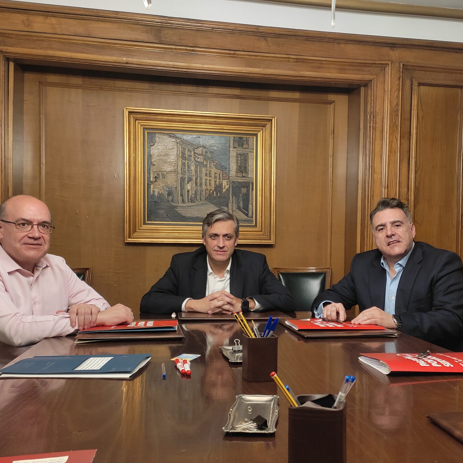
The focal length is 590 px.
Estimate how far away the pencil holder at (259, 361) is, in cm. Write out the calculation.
Endpoints: (259, 337), (259, 381)
Physical size ≈ 10.2 cm
Size in pixels = 381 − 337 = 44 px
Depth = focal length × physical size / size in pixels = 590 × 10.2 / 44 = 136.8 cm
